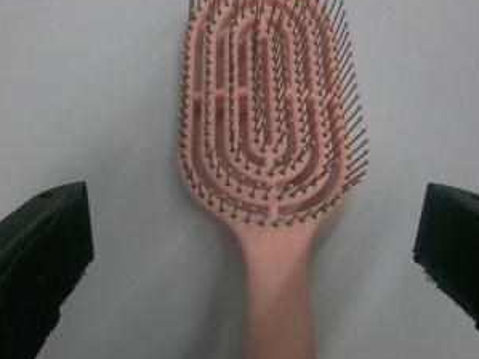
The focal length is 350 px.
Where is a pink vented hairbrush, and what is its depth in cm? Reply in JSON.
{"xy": [273, 145], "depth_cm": 13.6}
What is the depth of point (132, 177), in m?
0.150
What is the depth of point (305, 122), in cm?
14.1
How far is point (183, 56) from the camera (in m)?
0.168
